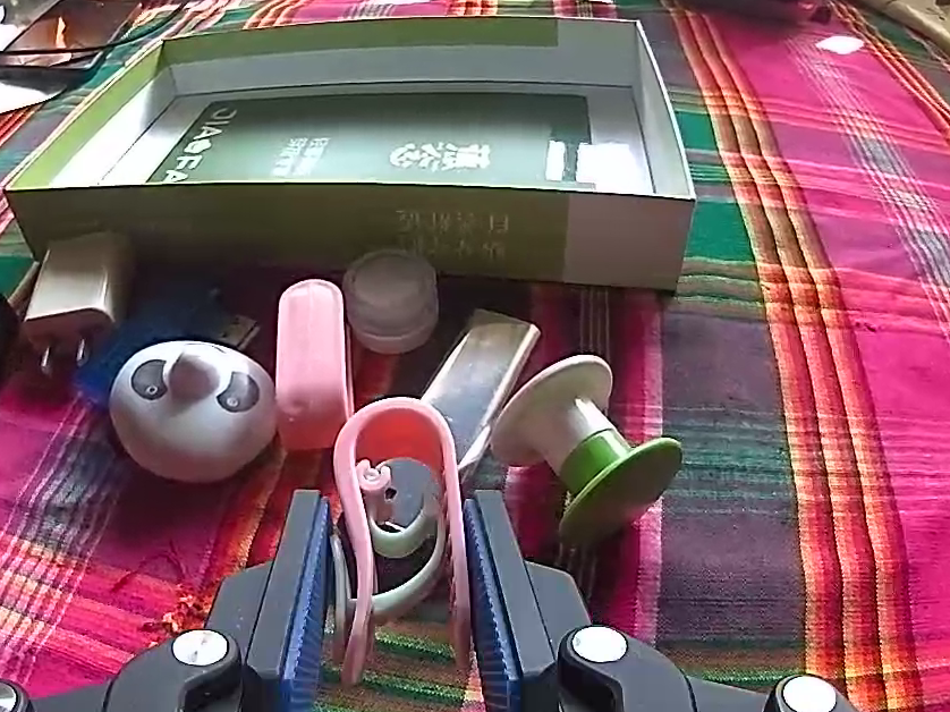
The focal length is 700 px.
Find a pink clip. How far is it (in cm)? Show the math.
Location: (314, 403)
Endpoints: (276, 367), (348, 362)
Span in pixels = sqrt((348 - 276)**2 + (367 - 362)**2) = 72 px
Physical span ~ 1.8 cm
Distance = focal length * physical span / span in pixels = 700 * 1.8 / 72 = 17.5 cm
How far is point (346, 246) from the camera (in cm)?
22.0
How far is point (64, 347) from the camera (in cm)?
21.0
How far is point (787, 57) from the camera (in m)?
0.34
